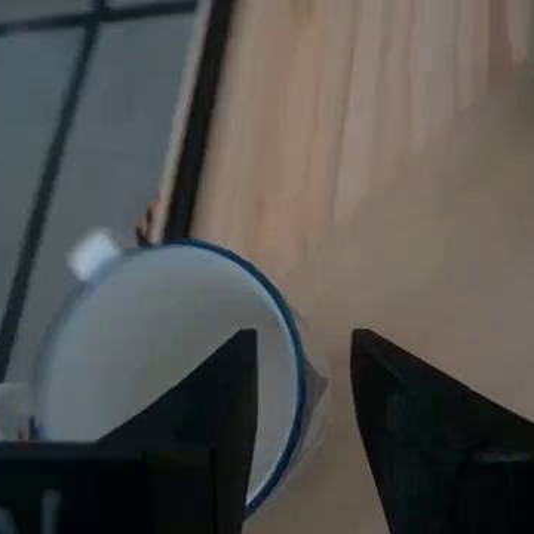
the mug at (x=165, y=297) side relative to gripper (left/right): left
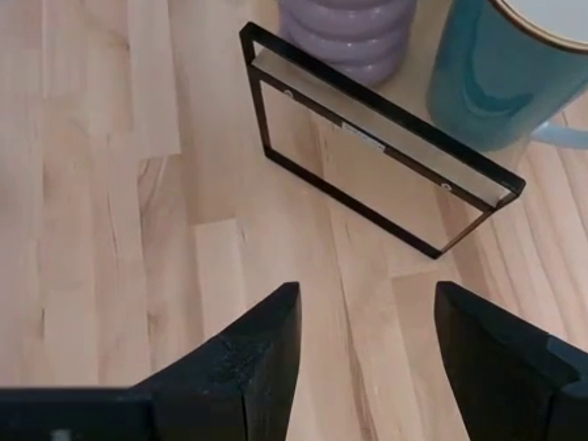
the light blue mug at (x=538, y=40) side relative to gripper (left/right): right
